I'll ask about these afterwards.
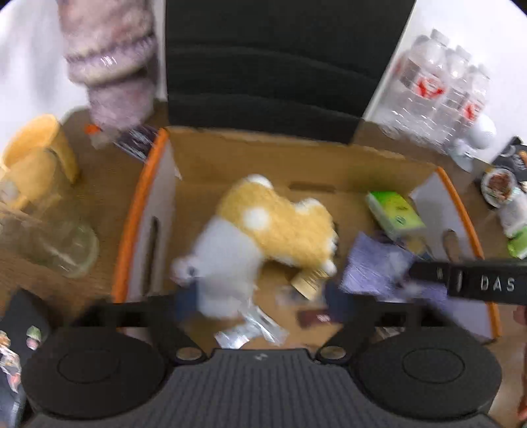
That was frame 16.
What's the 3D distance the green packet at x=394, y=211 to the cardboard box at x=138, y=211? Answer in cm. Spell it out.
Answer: Twenty-six centimetres.
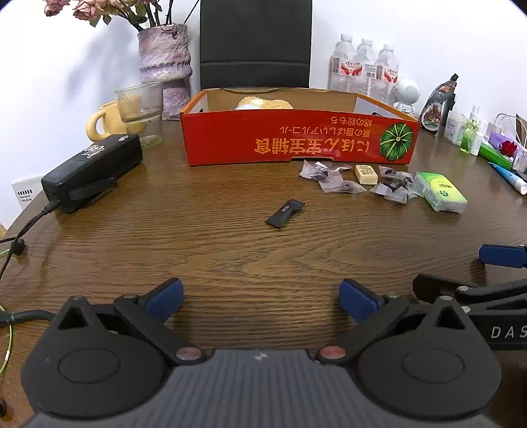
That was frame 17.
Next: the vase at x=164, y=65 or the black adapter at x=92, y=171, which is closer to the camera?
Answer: The black adapter.
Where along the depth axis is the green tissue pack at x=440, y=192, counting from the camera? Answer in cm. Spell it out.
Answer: Twenty-three centimetres.
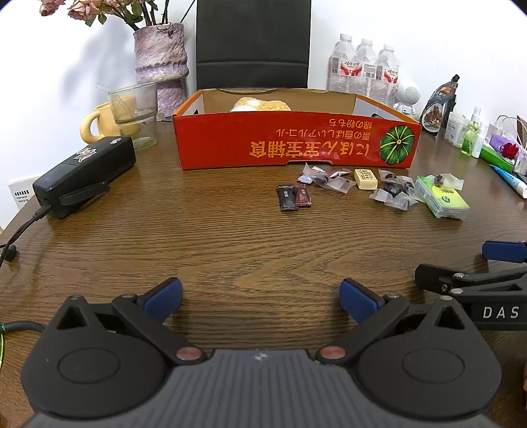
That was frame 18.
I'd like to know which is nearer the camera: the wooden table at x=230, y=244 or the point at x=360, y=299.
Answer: The point at x=360, y=299.
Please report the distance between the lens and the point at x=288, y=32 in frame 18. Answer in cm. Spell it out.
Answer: Forty-three centimetres.
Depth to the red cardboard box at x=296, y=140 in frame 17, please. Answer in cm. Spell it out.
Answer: Twenty-nine centimetres.
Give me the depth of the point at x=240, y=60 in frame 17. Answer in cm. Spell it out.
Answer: Forty-seven centimetres.
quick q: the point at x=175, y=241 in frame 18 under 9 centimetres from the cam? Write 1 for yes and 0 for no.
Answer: 0
